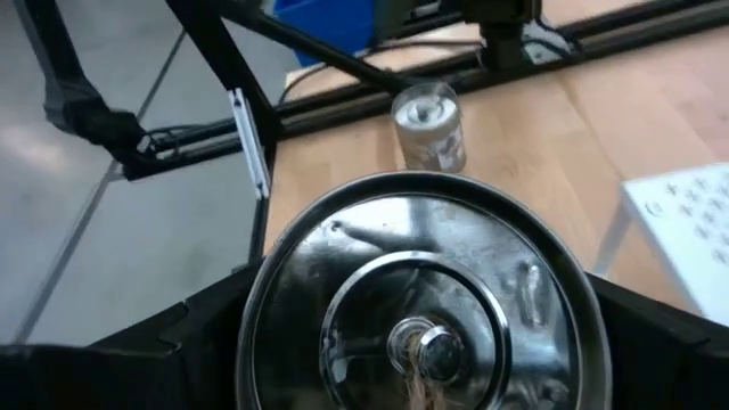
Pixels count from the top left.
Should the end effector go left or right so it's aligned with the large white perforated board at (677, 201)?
right
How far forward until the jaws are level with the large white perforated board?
11.1 centimetres
